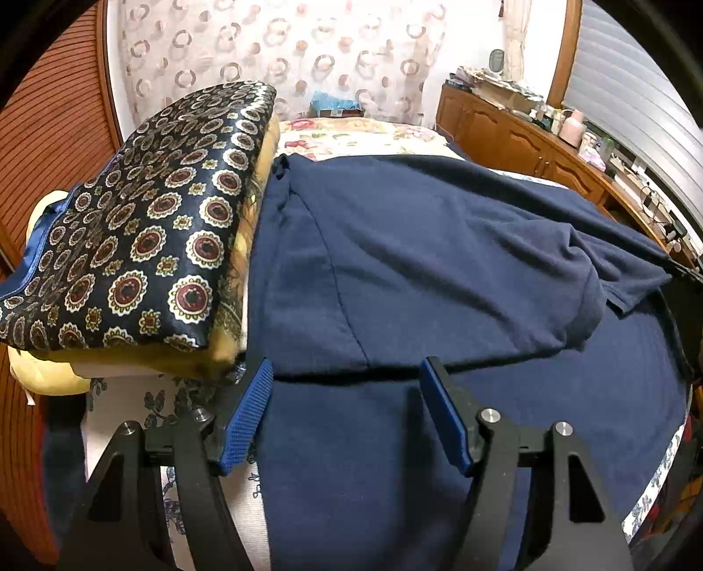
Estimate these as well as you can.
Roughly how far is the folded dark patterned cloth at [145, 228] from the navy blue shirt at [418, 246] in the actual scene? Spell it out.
Fifteen centimetres.
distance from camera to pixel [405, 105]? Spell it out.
One hundred sixty-eight centimetres.
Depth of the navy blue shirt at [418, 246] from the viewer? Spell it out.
Seventeen centimetres.
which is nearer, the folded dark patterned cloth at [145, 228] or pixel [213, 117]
The folded dark patterned cloth at [145, 228].
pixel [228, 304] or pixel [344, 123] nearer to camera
Pixel [228, 304].
